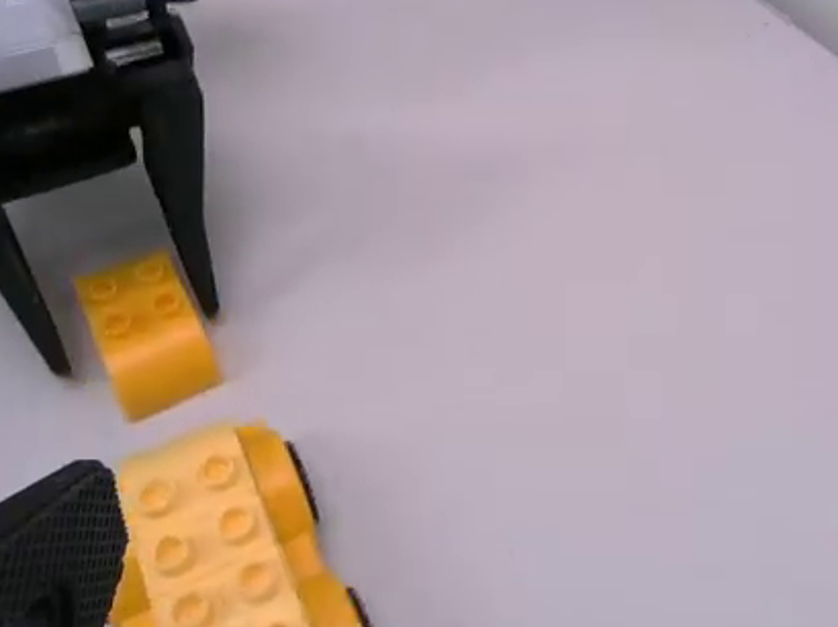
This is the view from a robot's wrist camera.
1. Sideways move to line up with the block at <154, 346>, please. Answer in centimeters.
It's 11.4cm to the left.
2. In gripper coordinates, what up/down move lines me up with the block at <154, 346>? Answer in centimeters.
Move the gripper 8.1cm down.
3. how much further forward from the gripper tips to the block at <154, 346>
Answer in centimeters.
The block at <154, 346>: 14.3cm.
